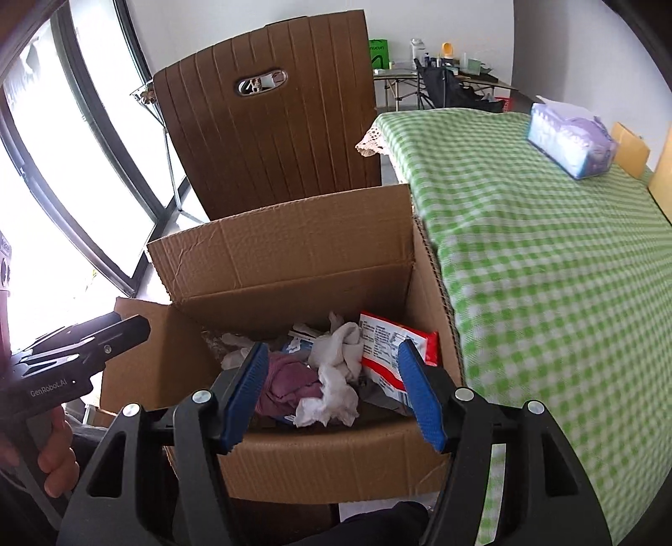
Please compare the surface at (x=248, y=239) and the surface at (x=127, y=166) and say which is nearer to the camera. the surface at (x=248, y=239)
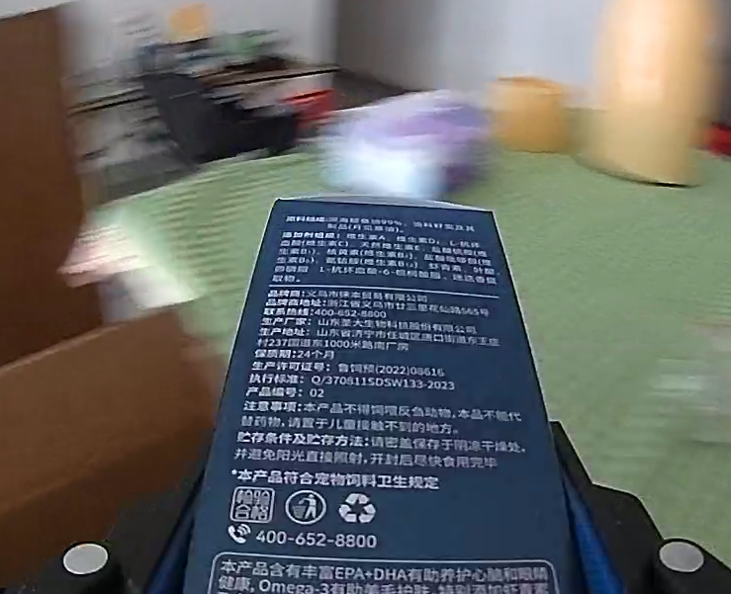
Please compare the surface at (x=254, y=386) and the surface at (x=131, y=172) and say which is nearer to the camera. the surface at (x=254, y=386)
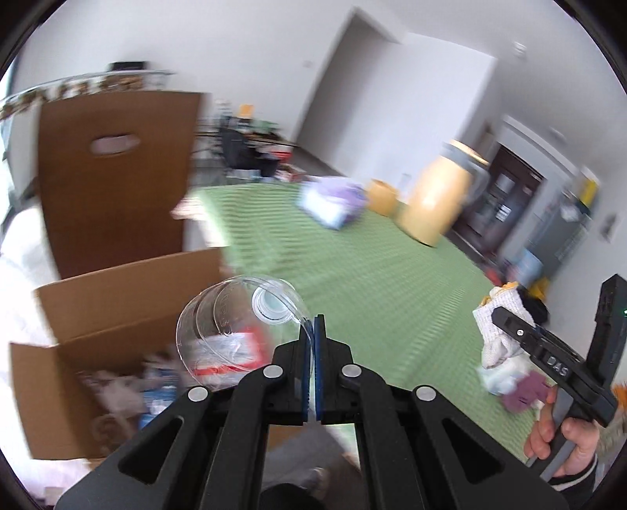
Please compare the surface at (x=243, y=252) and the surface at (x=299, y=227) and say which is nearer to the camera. the surface at (x=243, y=252)
